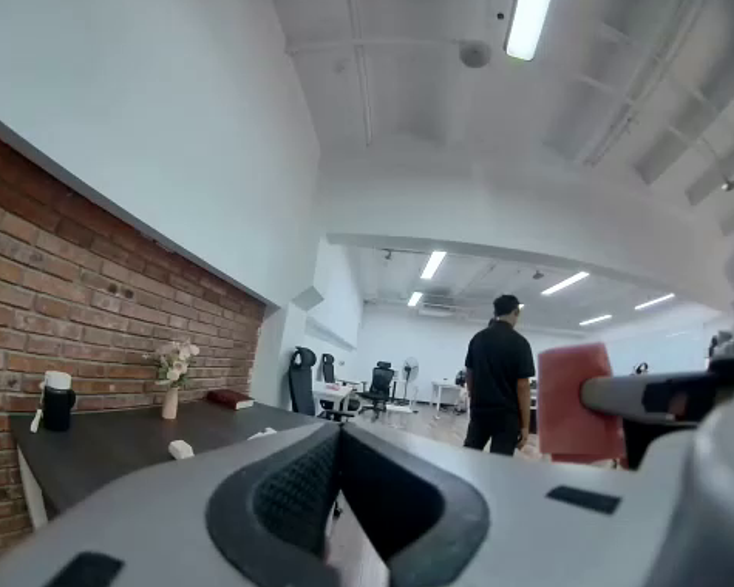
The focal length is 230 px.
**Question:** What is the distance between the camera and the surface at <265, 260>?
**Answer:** About 54.0 in.

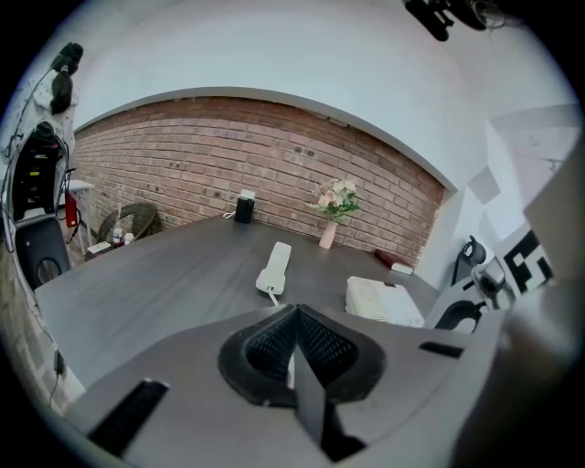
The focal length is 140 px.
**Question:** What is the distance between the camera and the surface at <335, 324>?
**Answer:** About 2.9 in.

